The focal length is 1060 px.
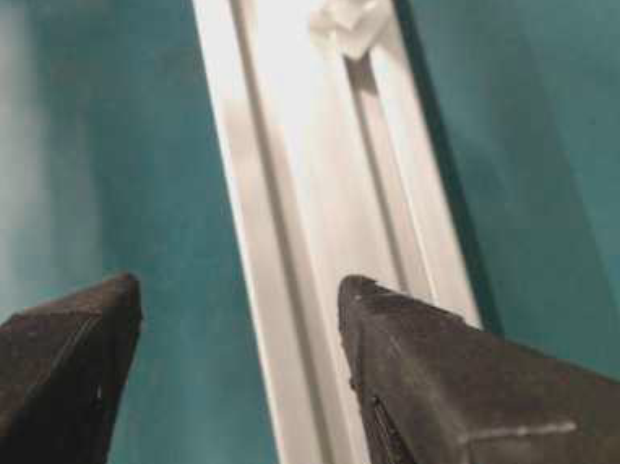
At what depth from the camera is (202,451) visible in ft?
0.961

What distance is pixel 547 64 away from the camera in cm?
34.1

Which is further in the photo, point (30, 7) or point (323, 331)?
point (30, 7)

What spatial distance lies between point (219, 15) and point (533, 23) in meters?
0.101

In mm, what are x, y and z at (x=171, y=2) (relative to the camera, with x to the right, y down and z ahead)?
(-47, -78, 359)

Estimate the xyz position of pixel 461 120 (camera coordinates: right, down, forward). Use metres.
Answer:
(0.047, -0.035, 0.334)

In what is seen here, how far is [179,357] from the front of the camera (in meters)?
0.305

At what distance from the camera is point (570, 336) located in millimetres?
302

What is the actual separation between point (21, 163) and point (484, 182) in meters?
0.146

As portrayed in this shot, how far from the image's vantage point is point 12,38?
0.357m

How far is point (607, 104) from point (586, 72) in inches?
0.52

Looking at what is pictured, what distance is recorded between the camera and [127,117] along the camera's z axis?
1.118ft

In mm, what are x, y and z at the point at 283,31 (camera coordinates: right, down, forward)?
(-9, -63, 336)

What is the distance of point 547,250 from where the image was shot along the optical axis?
0.314m

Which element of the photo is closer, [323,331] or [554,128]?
[323,331]

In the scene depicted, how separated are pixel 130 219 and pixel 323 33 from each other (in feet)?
0.268

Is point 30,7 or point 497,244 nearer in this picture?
point 497,244

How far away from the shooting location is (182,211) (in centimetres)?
32.5

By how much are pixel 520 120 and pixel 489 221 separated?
36 mm

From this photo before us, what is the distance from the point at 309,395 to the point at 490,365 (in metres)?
0.186

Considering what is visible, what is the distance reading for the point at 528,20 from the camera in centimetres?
34.9
